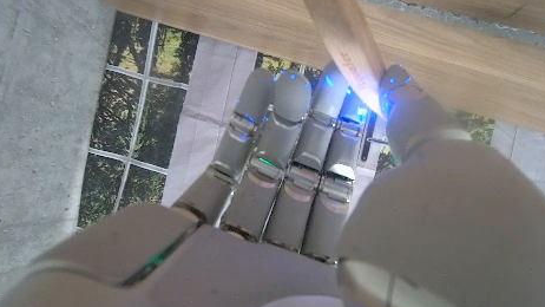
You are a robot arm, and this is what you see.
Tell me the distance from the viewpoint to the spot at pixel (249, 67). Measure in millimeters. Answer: 657
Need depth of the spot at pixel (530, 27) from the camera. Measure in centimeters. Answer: 29.6
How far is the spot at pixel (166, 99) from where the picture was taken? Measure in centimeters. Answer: 69.9
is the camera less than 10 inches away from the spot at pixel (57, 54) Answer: no
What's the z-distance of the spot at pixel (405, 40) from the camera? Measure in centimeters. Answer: 40.5
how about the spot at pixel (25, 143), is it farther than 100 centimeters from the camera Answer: no
